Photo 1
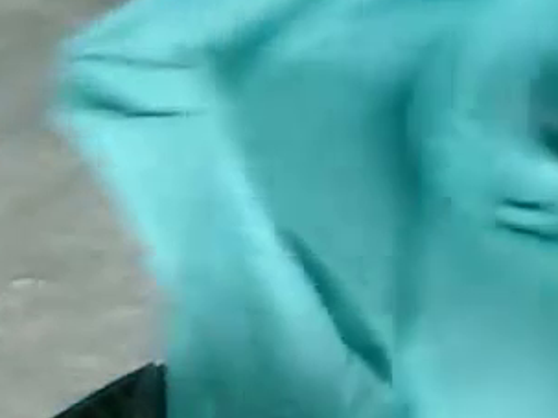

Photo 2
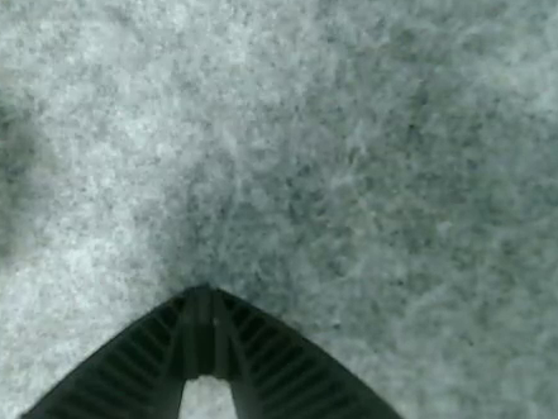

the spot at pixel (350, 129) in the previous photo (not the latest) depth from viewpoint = 5 in
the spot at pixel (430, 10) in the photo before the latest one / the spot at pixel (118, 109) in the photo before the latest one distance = 2 in
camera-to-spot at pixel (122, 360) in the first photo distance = 7 in
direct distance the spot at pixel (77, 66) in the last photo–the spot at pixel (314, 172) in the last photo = 2 in
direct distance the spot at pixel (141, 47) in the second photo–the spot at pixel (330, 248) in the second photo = 2 in
